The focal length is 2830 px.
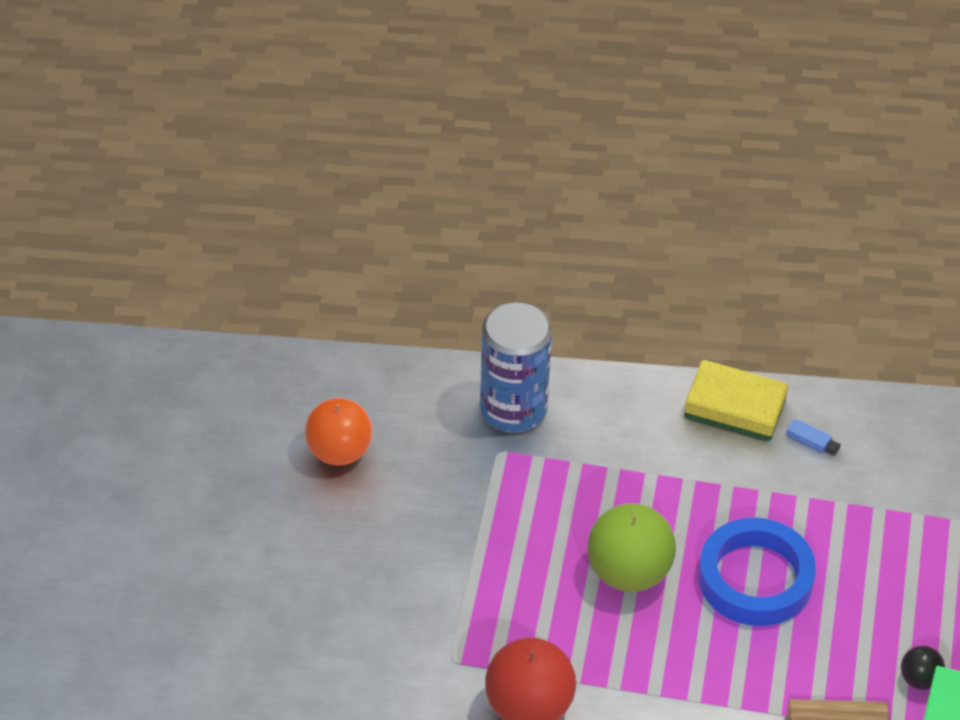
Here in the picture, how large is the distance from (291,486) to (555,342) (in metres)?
1.268

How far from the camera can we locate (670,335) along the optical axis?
154.65 inches

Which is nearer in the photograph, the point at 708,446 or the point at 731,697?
the point at 731,697

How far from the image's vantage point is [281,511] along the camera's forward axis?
105.05 inches

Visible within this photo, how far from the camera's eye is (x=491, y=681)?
8.145 feet

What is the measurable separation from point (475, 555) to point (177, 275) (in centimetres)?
144.1

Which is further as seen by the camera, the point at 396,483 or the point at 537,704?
the point at 396,483

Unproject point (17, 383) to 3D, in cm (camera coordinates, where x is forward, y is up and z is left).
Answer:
(276.4, -2.3, 45.1)

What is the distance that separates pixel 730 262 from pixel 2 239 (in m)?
1.033

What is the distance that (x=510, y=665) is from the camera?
247.4cm

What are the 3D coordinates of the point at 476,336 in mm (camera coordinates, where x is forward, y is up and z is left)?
(3920, 32, 5)

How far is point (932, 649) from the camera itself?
253.4cm

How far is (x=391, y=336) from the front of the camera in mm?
3917

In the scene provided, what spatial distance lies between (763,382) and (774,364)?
1154 millimetres

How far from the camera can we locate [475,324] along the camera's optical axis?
3934 mm

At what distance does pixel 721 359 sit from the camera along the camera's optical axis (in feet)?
12.799

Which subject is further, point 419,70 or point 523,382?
point 419,70
